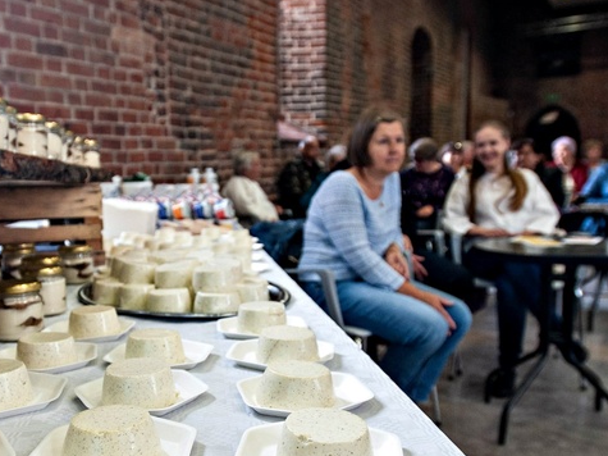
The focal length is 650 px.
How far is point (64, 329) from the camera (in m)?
1.626
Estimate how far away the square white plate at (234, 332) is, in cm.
156.1
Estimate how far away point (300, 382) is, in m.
1.038
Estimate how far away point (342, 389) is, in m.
1.101
